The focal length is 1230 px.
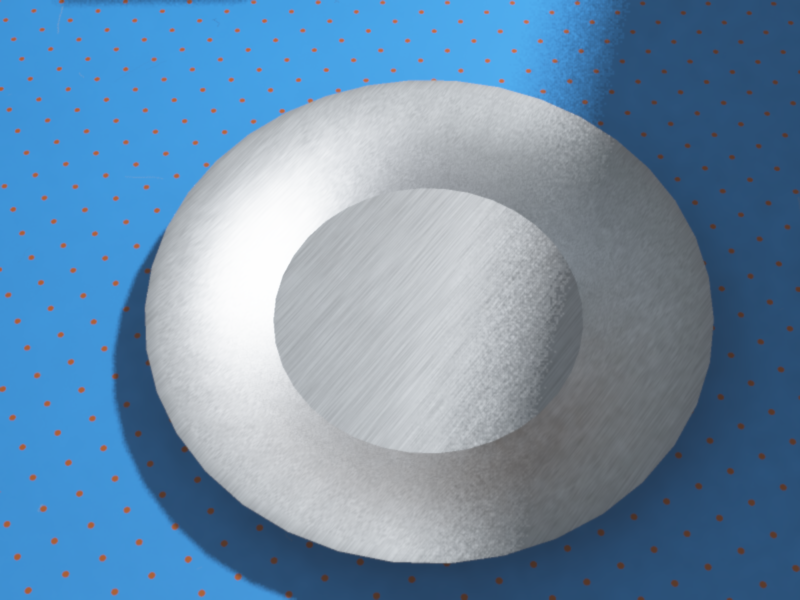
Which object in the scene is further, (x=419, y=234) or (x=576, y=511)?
(x=419, y=234)

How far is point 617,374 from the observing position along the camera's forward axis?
33.9cm

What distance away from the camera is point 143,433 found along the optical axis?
343mm

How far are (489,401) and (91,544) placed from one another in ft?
0.37

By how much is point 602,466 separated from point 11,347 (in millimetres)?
173

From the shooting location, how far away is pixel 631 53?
415 millimetres

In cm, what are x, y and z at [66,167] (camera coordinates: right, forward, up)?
(-10.7, 39.3, 4.2)

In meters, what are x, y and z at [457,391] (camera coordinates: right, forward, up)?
(0.016, 0.343, -0.026)

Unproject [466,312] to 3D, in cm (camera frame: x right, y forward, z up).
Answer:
(1.9, 35.7, -0.4)

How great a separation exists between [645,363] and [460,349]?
52mm

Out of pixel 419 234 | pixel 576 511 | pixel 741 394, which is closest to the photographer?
pixel 576 511

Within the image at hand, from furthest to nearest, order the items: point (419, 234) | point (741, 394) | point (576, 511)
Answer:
1. point (419, 234)
2. point (741, 394)
3. point (576, 511)

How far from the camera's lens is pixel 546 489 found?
12.54 inches

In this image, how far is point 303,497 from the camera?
318 millimetres

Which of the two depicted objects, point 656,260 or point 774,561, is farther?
point 656,260

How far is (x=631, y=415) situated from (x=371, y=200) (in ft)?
0.35

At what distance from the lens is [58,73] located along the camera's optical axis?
1.361 ft

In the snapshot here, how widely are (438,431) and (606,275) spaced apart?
6.9 cm

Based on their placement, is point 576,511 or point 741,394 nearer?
point 576,511

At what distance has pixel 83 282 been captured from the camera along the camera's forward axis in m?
0.37

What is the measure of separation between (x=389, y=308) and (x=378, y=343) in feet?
0.04

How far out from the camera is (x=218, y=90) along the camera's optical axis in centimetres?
41.0

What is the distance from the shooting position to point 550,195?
0.37 meters
